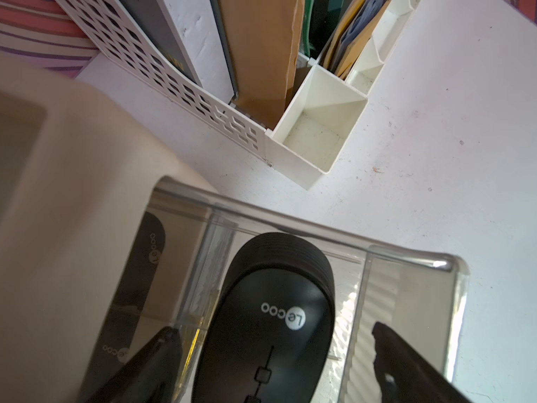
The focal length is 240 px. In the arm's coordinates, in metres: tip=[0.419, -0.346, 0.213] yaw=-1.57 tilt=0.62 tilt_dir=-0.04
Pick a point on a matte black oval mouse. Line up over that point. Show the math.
Matte black oval mouse: at (264, 368)
Spot straight below the gripper: (269, 276)
Offset right in the picture ~ -0.004 m
Offset up in the picture ~ -0.011 m
Picture right, in the arm's axes = (cos(yaw), sin(yaw)) = (cos(-1.57), sin(-1.57)) = (0.001, -1.000)
Picture up, in the arm's axes = (-sin(yaw), cos(yaw)) = (1.000, 0.001)
Move = offset right * picture right + offset up * picture up = -0.004 * (0.001, -1.000) + (-0.011) * (1.000, 0.001) = (-0.011, 0.004) m
Goal = tip + move = (0.419, -0.346) + (-0.011, 0.004) = (0.408, -0.342) m
Distance to move = sqrt((-0.011)**2 + 0.004**2) = 0.012 m
Lined up already (within 0.02 m)? 0.012 < 0.02, so yes
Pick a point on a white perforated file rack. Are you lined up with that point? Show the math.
White perforated file rack: at (190, 91)
Spot straight below the gripper: (269, 276)
Offset right in the picture ~ -0.083 m
Offset up in the picture ~ 0.188 m
Picture right, in the arm's axes = (cos(yaw), sin(yaw)) = (cos(-1.57), sin(-1.57)) = (0.001, -1.000)
Picture up, in the arm's axes = (-sin(yaw), cos(yaw)) = (1.000, 0.001)
Move = offset right * picture right + offset up * picture up = -0.083 * (0.001, -1.000) + 0.188 * (1.000, 0.001) = (0.188, 0.083) m
Goal = tip + move = (0.419, -0.346) + (0.188, 0.083) = (0.607, -0.263) m
Distance to move = sqrt(0.188**2 + 0.083**2) = 0.206 m
Lined up (within 0.02 m)? 0.206 >= 0.02, so no
